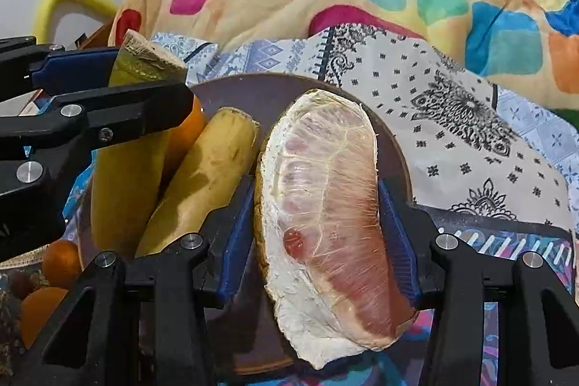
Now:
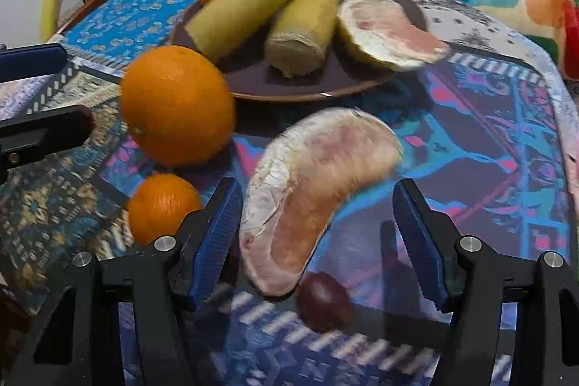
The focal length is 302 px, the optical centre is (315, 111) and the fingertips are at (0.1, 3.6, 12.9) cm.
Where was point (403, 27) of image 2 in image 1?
[361, 257]
